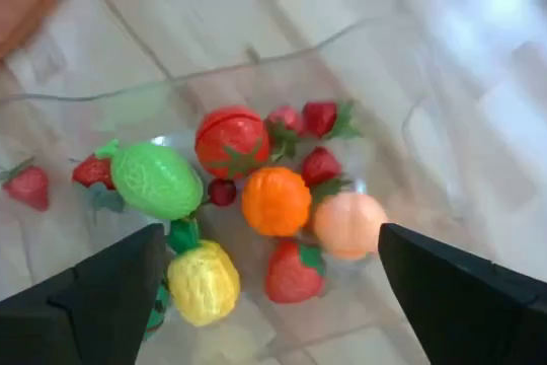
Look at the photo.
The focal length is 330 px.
Would a small leftward shift of the gripper, as seen by the wrist camera, take it away from or toward the peach-coloured ball?
away from
Is the statement 'the peach-coloured ball is to the right of the gripper, as the camera sees it' true or false?
true
To open up the sideways distance to the green fruit located at (156, 179), should the arm shift right or left as seen by the wrist camera?
right
